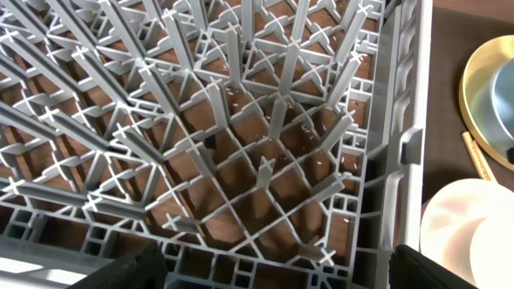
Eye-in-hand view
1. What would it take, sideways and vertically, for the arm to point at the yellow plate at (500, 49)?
0.281 m to the right, then 0.039 m up
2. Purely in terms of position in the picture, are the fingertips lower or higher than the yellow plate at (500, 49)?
lower
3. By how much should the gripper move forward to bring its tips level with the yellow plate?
0.307 m
